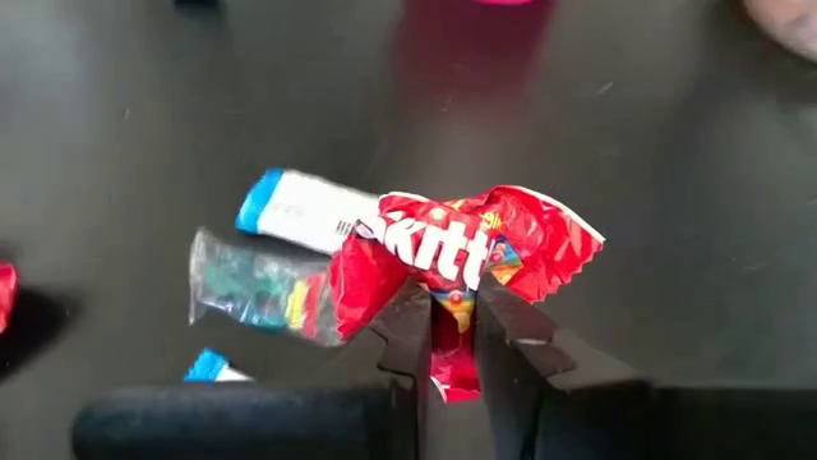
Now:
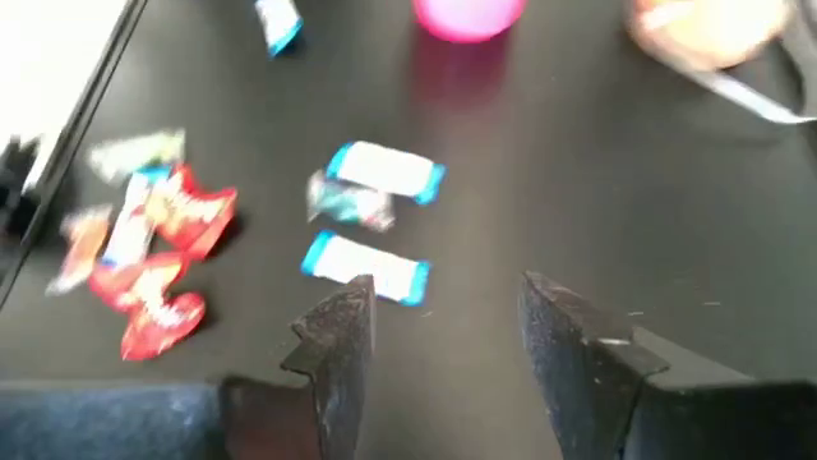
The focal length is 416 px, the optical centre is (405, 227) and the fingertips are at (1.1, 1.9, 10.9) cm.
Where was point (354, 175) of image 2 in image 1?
[285, 229]
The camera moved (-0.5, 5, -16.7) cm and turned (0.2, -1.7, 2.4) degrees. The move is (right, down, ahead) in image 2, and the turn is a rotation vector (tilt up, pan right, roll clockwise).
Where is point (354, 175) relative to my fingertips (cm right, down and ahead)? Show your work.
Match in image 1: (285, 229)
Lens distortion: small
Without the rotation = (285, 229) rotated by (-0.2, 1.7, -2.4) degrees = (298, 235)
Disparity in y = 235 - 175 = 60 px
Pixels from centre = 235 - 227 = 8 px
Depth = (focal length · move down - pixels from centre · move ahead) / disparity = (416 · 5 - 8 · (-16.7)) / 60 = (2080 - (-133.6)) / 60 = 2213.6 / 60 = 36.9 cm
Right of the camera = (x - centre x) · depth / focal length = (354 - 405) · 36.9 / 416 = -4.5 cm
Down from the camera = (y - centre y) · depth / focal length = (175 - 227) · 36.9 / 416 = -4.6 cm
Offset = (right, down, depth) - fingertips = (-4.5, -4.6, 36.9) - (1.1, 1.9, 10.9) = (-5.6, -6.5, 26.0) cm
Between the fingers? no
